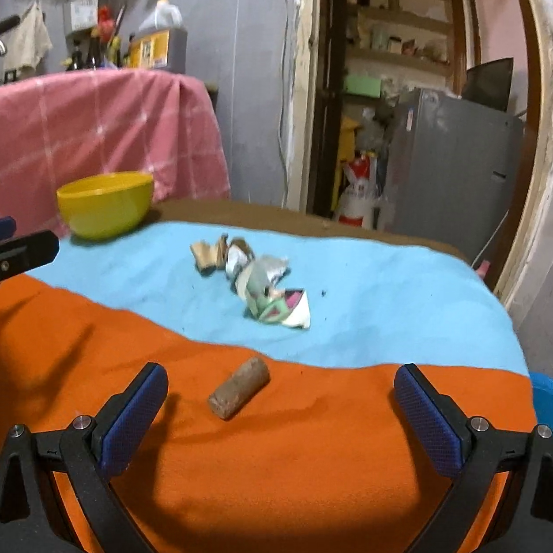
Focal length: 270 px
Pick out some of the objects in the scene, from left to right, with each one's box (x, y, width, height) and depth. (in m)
- yellow bowl: [56, 172, 98, 68]; 0.251 m
- brown cork: [190, 241, 27, 33]; 0.234 m
- crumpled plastic wrapper: [191, 235, 120, 94]; 0.192 m
- brown cork: [208, 357, 62, 64]; 0.119 m
- green box: [344, 74, 37, 24]; 1.296 m
- gray refrigerator: [377, 88, 146, 176]; 0.802 m

